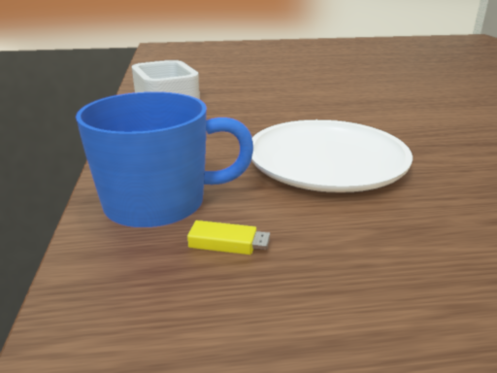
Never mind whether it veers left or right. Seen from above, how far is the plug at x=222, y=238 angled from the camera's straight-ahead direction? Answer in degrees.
79 deg
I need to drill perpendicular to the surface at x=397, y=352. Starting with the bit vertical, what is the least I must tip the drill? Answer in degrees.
0 deg
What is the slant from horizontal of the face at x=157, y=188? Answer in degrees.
85 deg
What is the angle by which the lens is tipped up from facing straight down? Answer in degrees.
61 deg
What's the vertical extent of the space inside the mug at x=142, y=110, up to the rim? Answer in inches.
2.6 inches
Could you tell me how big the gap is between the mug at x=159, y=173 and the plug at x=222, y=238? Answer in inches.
0.7 inches
